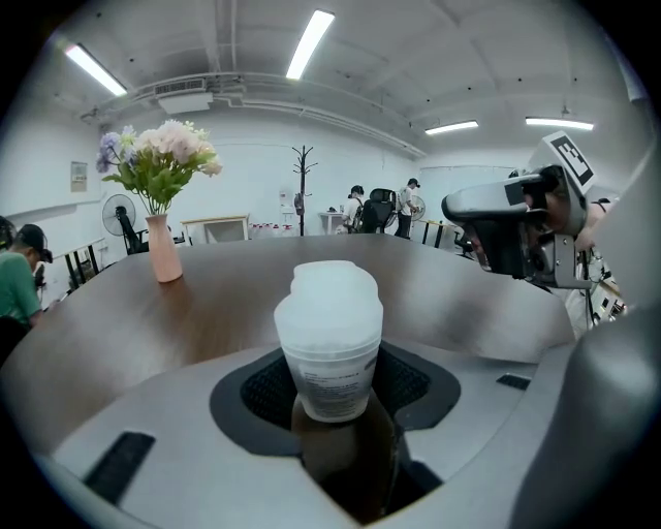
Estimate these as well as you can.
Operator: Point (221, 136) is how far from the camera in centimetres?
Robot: 195.9 cm.
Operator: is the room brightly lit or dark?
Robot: brightly lit
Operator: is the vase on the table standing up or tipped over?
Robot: standing up
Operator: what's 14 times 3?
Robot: 42
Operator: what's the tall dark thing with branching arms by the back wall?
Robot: a coat rack
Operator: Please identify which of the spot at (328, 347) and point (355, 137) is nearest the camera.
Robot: The spot at (328, 347).
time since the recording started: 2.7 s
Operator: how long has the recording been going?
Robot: 2.7 s
